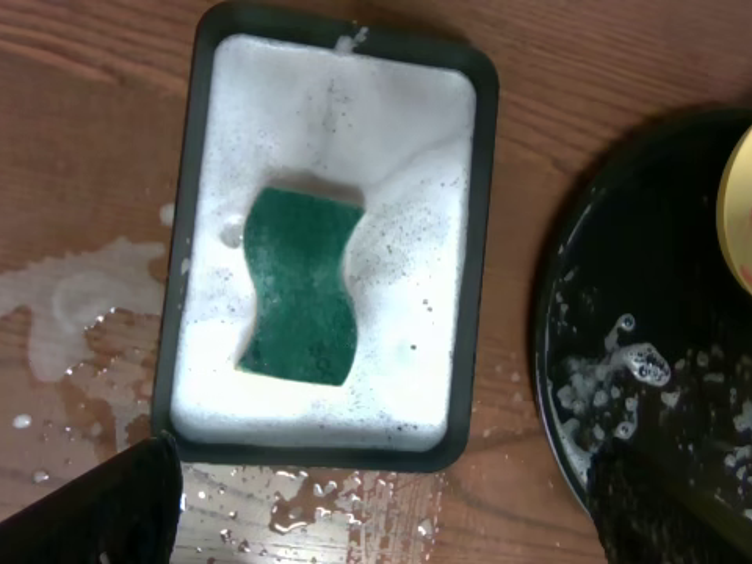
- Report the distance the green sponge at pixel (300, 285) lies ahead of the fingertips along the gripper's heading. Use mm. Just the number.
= 204
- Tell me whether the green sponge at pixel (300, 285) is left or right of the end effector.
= left
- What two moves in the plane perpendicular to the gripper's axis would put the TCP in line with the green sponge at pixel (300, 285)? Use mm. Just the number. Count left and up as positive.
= (52, -65)
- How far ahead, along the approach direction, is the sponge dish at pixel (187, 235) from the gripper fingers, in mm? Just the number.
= 221
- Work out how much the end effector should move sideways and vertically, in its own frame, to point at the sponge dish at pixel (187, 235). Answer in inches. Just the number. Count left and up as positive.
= (4.8, -1.5)
